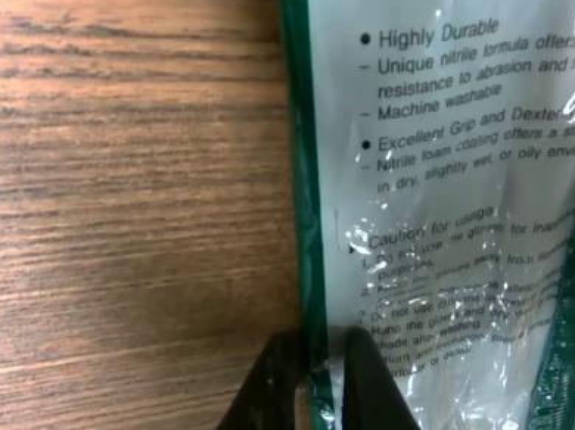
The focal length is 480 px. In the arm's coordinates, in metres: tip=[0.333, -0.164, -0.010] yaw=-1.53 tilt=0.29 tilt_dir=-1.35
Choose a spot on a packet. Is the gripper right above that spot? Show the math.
Packet: at (451, 18)
Going straight down, the gripper lands at: (312, 359)
Gap right in the picture ≈ 0.020 m
Gap up in the picture ≈ 0.064 m
Picture right, in the arm's axes = (cos(yaw), sin(yaw)) = (cos(-1.53), sin(-1.53)) = (0.041, -0.999)
Picture up, in the arm's axes = (-sin(yaw), cos(yaw)) = (0.999, 0.041)
Move = gap right · picture right + gap up · picture up = 0.020 · (0.041, -0.999) + 0.064 · (0.999, 0.041) = (0.065, -0.017) m
Target = tip + move = (0.333, -0.164) + (0.065, -0.017) = (0.398, -0.181) m
Length of the move = √(0.065² + (-0.017)²) = 0.067 m
Lined up (within 0.02 m)? 0.067 ≥ 0.02, so no
